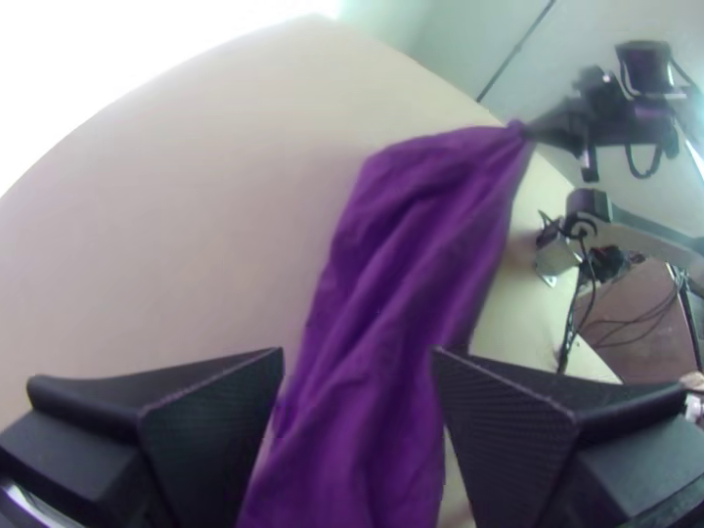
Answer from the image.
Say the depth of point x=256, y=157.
It's roughly 39 cm from the lens.
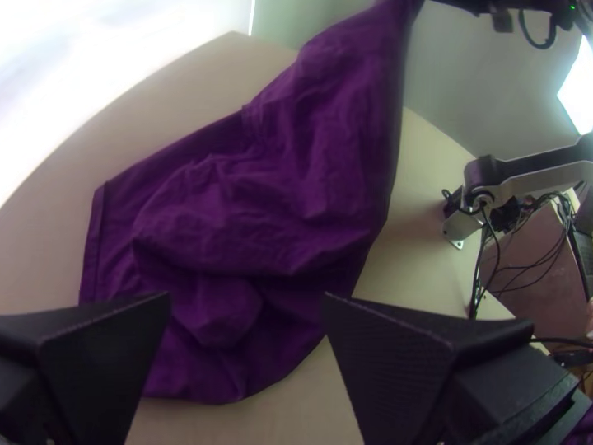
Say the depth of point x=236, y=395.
It's roughly 25 cm from the lens.
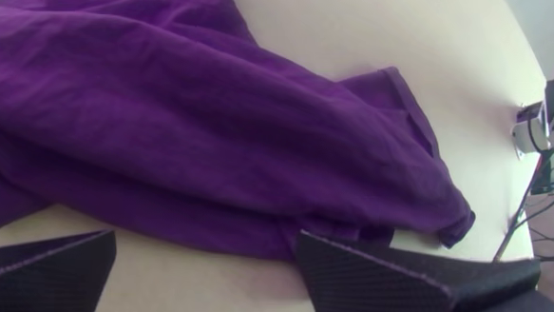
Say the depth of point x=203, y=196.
It's roughly 24 cm from the lens.
